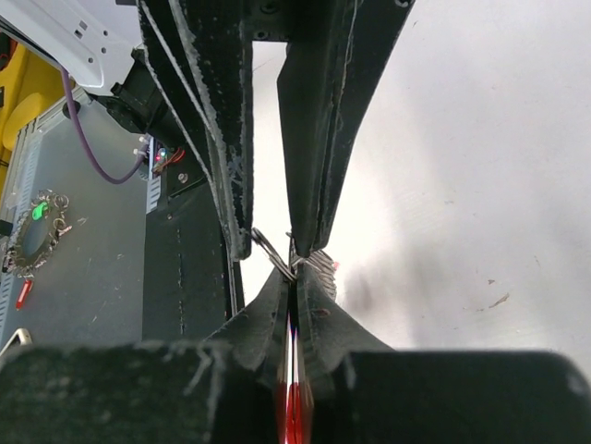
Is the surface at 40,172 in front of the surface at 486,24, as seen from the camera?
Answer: Nope.
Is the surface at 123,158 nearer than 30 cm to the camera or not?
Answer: Nope.
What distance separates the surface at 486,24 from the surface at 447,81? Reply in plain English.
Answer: That's roughly 7.2 cm.
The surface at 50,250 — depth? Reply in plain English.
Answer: Estimated at 66.8 cm.
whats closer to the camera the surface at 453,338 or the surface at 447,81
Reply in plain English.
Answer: Should be the surface at 453,338.
